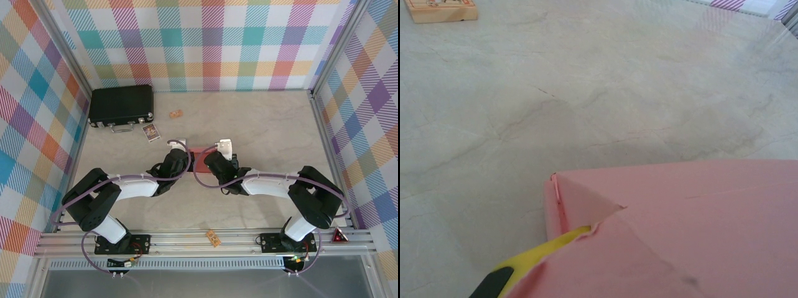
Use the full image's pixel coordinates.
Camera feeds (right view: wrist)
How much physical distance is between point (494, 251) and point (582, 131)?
0.12 m

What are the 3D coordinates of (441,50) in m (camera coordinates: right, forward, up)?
(-0.146, 0.228, 0.093)

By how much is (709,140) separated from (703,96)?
0.241ft

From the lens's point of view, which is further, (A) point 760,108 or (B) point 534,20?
(A) point 760,108

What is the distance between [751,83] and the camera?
14.67 inches

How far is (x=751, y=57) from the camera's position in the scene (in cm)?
42.5

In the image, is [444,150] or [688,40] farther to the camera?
[688,40]

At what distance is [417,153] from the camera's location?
0.567ft

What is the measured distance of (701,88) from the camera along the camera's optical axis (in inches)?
12.74

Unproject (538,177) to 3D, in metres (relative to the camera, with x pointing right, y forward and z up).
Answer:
(-0.045, 0.190, -0.022)

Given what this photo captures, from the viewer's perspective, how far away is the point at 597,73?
10.93 inches

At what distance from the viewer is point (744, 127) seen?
30.5 centimetres

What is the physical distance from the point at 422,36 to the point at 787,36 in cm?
67.9

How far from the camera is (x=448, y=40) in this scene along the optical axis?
0.784 ft

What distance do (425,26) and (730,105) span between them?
36.3 cm

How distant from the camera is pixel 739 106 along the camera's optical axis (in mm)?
327

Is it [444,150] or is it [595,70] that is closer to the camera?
[444,150]

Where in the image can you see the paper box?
(698,217)
